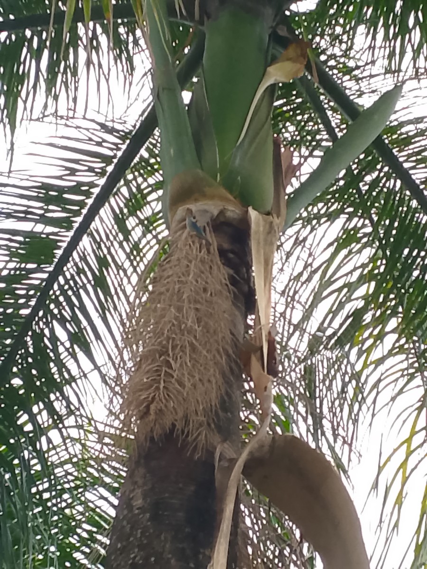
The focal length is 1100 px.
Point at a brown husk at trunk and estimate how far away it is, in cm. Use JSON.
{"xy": [180, 344], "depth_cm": 353.0}
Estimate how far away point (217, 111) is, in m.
4.177
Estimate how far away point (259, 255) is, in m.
3.727
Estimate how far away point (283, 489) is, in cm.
340.1
